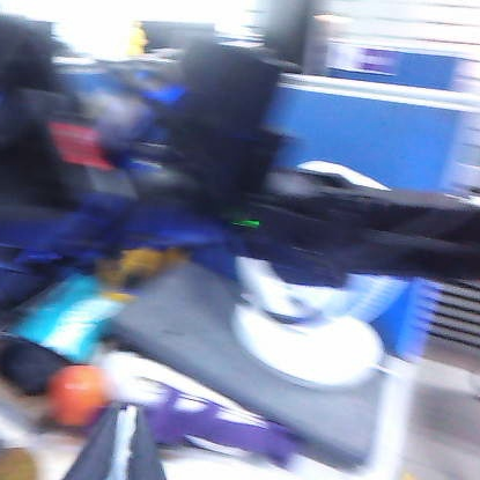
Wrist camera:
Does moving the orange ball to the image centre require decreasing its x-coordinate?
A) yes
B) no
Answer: B
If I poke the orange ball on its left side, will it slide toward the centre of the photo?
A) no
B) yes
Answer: B
